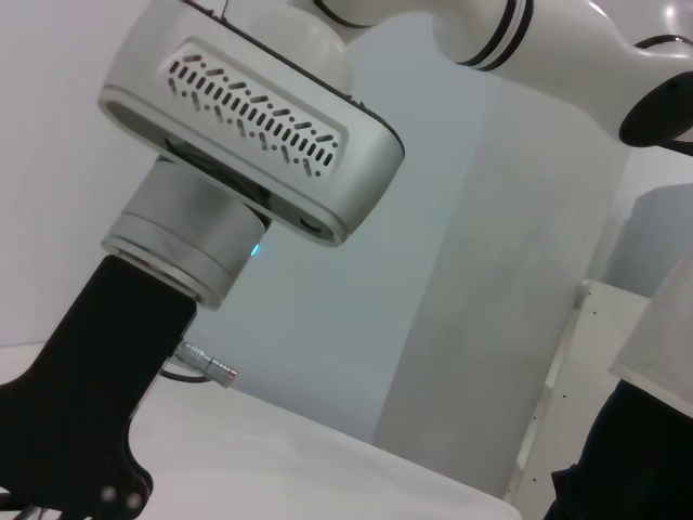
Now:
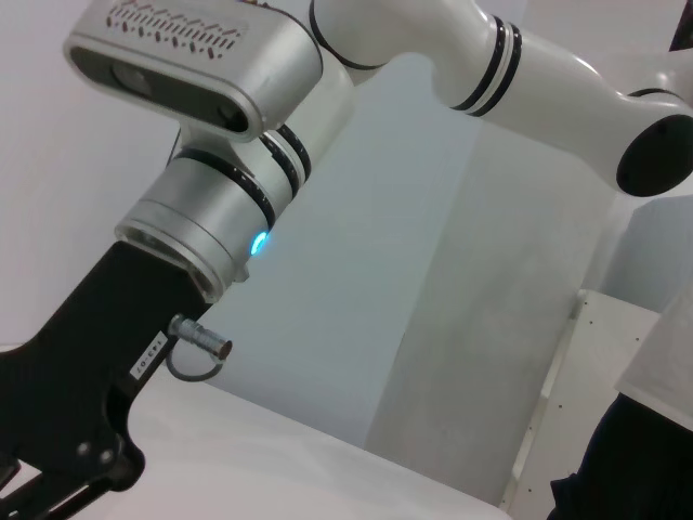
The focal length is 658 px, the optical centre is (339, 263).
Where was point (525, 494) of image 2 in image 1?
[530, 484]
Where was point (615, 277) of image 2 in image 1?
[617, 267]
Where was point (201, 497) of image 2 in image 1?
[207, 497]
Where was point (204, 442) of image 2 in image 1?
[209, 441]
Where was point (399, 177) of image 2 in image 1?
[400, 171]
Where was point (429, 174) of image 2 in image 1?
[431, 168]
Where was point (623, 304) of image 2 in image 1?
[626, 294]
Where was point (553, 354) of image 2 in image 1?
[557, 345]
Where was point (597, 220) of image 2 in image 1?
[599, 210]
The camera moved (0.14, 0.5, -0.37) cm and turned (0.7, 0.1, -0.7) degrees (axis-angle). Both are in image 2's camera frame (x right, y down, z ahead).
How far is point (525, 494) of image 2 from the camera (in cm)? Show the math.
Same point in image 1: (530, 484)
Lens distortion: small
Without the rotation = (530, 484) rotated by (-0.7, -0.1, 0.7) degrees = (527, 495)
Parallax in x = 527 - 525 = 2 px, too small to triangulate
Estimated depth: about 182.8 cm
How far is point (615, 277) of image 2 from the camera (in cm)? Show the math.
Same point in image 1: (617, 267)
Lens distortion: small
Without the rotation = (617, 267) rotated by (-0.7, -0.1, 0.7) degrees = (616, 278)
Parallax in x = 616 - 615 = 1 px, too small to triangulate
Estimated depth: about 347.0 cm
